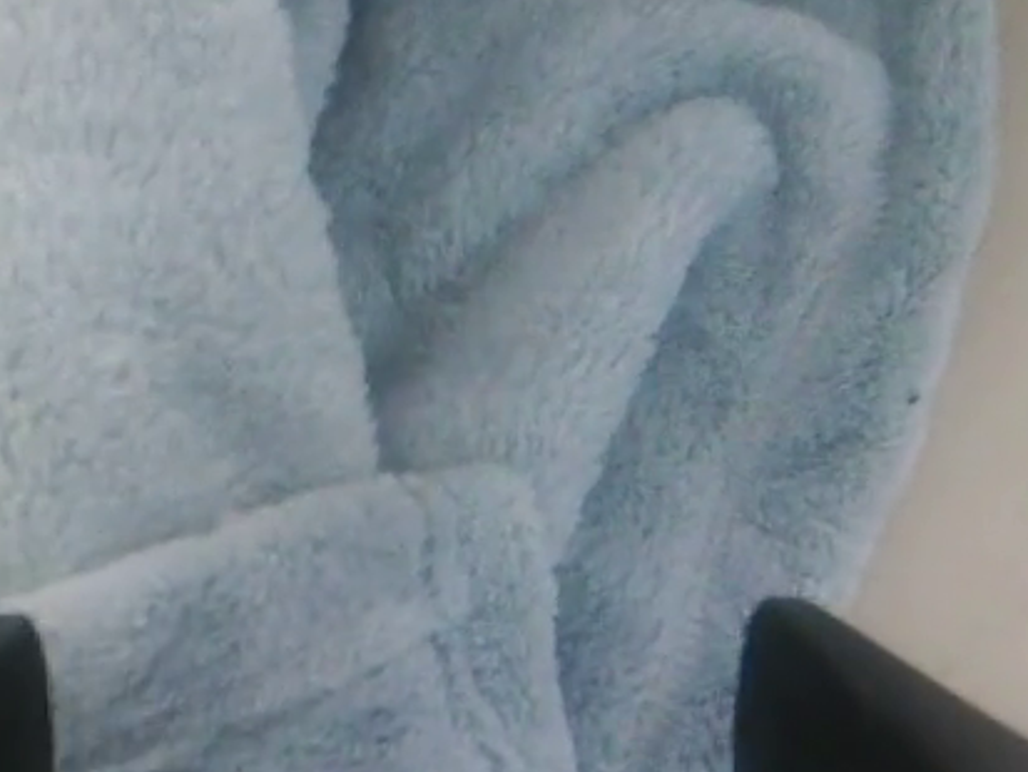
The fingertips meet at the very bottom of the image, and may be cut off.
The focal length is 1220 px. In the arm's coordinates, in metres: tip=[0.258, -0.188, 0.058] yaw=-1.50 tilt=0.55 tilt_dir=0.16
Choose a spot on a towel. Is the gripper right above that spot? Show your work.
Towel: pixel (439, 300)
Going straight down, the gripper lands at: (421, 731)
Gap right in the picture ~ 0.002 m
Gap up in the picture ~ 0.066 m
Picture right, in the arm's axes = (cos(yaw), sin(yaw)) = (cos(-1.50), sin(-1.50)) = (0.071, -0.997)
Picture up, in the arm's axes = (-sin(yaw), cos(yaw)) = (0.997, 0.071)
Move = gap right * picture right + gap up * picture up = 0.002 * (0.071, -0.997) + 0.066 * (0.997, 0.071) = (0.066, 0.003) m
Goal = tip + move = (0.258, -0.188) + (0.066, 0.003) = (0.324, -0.185) m
Length of the move = sqrt(0.066**2 + 0.003**2) = 0.066 m
Lined up (within 0.02 m)? 0.066 >= 0.02, so no
